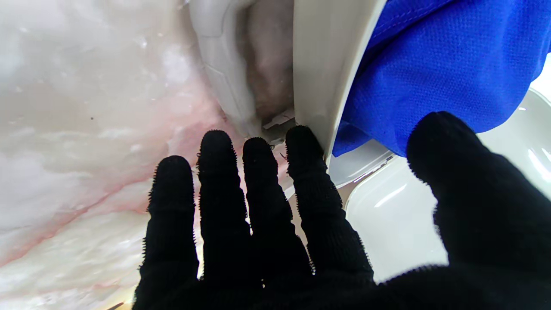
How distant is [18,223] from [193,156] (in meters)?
0.106

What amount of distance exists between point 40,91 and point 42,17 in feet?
0.101

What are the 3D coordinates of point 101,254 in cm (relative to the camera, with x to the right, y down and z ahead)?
(-15.8, 9.0, 21.0)

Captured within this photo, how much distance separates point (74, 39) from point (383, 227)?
0.349 meters

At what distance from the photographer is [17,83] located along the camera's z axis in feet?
0.289

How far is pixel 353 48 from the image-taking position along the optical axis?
81mm

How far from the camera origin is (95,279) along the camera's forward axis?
23.7 centimetres

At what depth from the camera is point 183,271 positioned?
0.279 feet

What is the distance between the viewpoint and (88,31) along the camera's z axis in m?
0.089

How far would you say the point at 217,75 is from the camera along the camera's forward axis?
12.6 cm

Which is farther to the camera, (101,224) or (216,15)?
(101,224)

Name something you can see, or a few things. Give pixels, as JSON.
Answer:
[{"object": "shirt", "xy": [439, 64]}]

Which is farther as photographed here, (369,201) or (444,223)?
(369,201)

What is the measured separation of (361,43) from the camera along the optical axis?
3.12 inches

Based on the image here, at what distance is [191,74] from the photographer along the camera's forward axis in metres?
0.126

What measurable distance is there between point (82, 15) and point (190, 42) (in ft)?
0.135

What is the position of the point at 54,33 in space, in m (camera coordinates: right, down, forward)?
(-0.080, -0.044, 0.083)

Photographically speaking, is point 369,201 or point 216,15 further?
point 369,201
